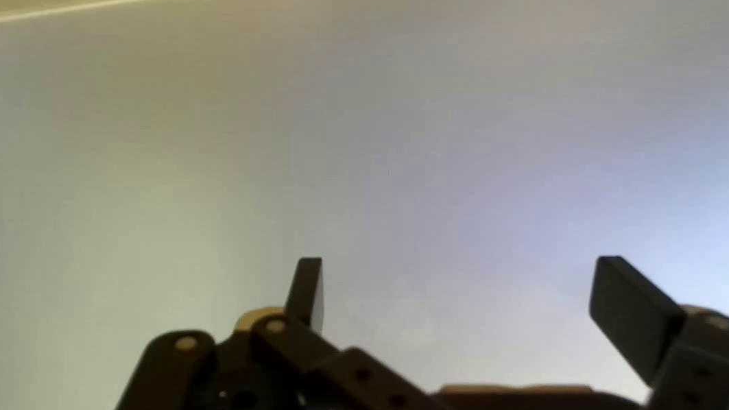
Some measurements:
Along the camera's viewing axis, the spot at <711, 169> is 36.7 cm out.
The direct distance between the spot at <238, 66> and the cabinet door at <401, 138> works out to 15.2 cm.
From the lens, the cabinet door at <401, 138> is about 39.0 cm away.
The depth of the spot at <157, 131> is 40.8 cm.
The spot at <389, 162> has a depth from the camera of 38.4 cm.
